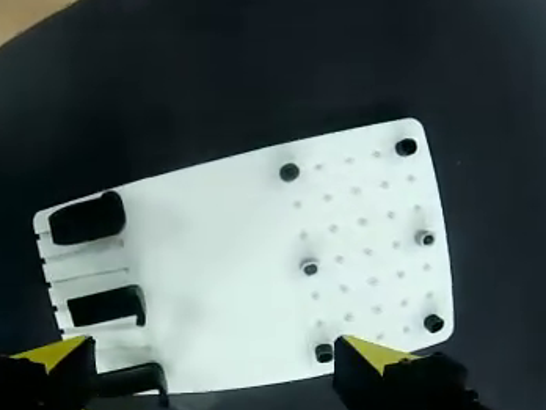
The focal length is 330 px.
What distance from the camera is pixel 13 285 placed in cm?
21.8

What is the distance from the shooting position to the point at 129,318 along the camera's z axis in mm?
209

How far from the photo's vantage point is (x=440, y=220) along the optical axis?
8.08 inches

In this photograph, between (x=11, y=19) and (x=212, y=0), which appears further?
(x=11, y=19)

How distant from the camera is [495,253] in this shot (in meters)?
0.209

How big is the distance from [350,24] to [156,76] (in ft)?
0.482

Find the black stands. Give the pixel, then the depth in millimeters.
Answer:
[87, 217], 186 millimeters

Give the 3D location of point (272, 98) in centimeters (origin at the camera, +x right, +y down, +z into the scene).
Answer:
(0.1, -7.1, 21.5)

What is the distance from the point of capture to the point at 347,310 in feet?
0.678

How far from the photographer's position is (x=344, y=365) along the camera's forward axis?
0.096 metres

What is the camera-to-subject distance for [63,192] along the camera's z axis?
0.715 ft

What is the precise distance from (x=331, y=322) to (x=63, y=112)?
25.5cm

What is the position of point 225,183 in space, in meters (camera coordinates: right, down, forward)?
(-0.030, -0.014, 0.209)

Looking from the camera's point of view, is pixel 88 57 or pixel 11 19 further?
pixel 11 19

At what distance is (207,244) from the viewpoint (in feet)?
0.685

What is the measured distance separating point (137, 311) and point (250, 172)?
4.38 inches

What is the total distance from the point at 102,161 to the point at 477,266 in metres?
0.286
